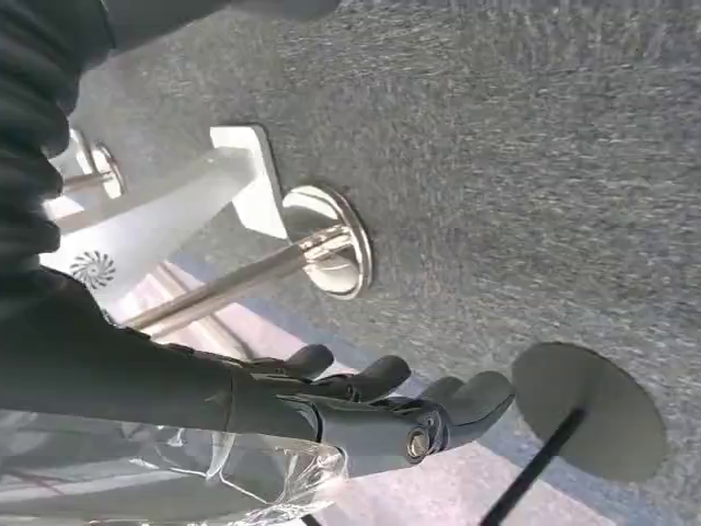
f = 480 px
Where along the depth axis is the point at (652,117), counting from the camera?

48.1 cm

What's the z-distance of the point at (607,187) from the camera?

55.1 cm

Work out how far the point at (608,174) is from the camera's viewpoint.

54.2 cm

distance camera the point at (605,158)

53.7 cm

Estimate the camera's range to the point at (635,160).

51.2 cm

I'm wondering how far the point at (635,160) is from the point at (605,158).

3.4 cm

